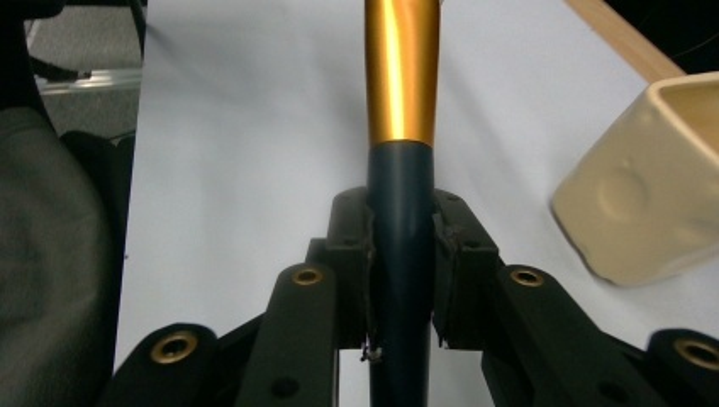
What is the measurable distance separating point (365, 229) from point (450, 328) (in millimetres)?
28

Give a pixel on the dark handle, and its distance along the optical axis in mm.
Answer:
[402,255], 90 mm

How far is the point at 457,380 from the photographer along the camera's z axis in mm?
210

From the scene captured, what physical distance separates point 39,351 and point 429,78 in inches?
11.06

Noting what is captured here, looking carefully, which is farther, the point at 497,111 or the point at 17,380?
the point at 497,111

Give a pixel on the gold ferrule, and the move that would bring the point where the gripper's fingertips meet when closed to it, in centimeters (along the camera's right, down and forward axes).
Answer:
(402, 70), offset (0.2, -4.1, -1.8)

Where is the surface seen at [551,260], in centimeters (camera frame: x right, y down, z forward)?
(13.6, 4.1, 25.9)

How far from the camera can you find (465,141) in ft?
1.041

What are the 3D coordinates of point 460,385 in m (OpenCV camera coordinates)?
(0.058, 0.104, 0.209)

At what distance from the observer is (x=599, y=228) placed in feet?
0.770

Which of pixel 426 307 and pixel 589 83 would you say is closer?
pixel 426 307

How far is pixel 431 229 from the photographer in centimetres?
9.4

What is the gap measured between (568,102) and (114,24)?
1717 millimetres

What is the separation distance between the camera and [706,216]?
177 mm

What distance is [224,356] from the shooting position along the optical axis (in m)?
0.064

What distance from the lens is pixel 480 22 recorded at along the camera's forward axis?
428 millimetres

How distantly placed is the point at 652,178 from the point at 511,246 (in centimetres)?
9.4

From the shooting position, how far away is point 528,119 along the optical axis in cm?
34.0

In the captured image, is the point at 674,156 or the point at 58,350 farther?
the point at 58,350
